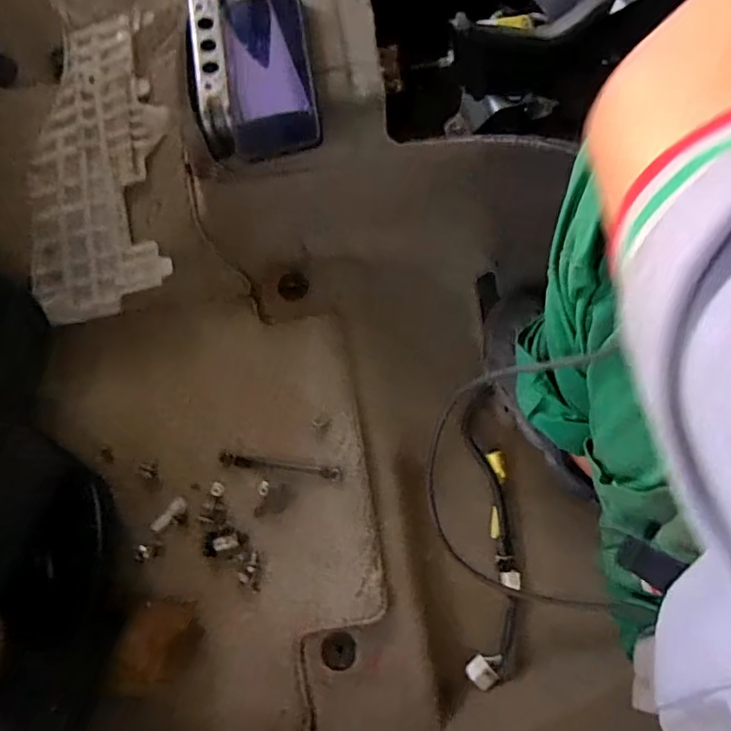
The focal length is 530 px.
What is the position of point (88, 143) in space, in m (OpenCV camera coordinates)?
(-0.326, -0.262, 0.623)

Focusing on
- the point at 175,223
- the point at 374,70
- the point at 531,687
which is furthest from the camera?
the point at 175,223

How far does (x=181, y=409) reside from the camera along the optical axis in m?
0.615

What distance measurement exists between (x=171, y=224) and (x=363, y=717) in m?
0.554

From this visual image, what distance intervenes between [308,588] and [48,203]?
0.525 metres

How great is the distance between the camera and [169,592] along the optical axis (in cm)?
57.2

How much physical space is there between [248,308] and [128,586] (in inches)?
12.70

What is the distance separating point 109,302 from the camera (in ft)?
1.943

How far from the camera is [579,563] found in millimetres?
566

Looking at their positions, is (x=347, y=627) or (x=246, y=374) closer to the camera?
(x=347, y=627)

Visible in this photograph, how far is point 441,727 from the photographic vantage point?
1.740ft

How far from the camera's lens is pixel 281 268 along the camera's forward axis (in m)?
0.633

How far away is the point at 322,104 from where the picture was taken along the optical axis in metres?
0.476

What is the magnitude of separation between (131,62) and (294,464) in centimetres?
51.4

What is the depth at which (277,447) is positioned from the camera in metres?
0.592

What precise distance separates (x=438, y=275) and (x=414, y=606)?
0.371 meters

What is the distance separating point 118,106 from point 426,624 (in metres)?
0.685

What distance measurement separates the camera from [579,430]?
0.401 metres

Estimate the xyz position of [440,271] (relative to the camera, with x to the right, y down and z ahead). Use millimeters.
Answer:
(90, -113, 628)

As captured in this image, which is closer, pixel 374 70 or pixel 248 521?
pixel 374 70

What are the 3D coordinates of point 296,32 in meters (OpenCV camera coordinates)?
(-0.062, -0.300, 0.465)

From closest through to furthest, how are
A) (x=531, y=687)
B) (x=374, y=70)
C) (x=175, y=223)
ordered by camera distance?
(x=374, y=70) → (x=531, y=687) → (x=175, y=223)
